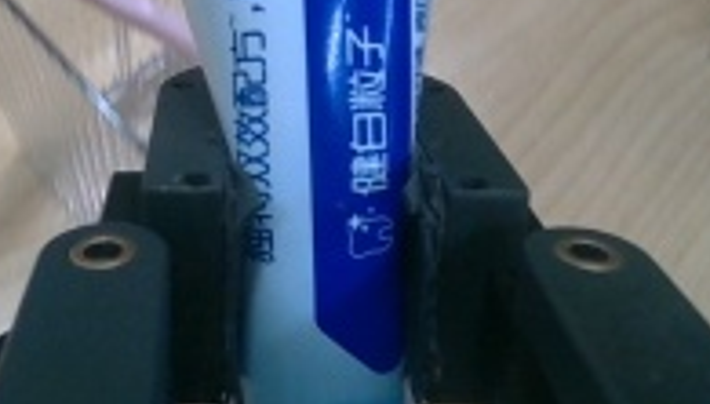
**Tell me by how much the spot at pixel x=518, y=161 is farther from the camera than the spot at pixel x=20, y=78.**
~117 millimeters

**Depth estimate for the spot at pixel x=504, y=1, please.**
~350 millimeters

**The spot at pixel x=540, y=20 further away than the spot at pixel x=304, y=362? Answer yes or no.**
yes

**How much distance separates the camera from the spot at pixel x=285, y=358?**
~89 millimeters

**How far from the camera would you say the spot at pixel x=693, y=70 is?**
~354 millimeters

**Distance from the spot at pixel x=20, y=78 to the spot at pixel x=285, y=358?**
~142 millimeters

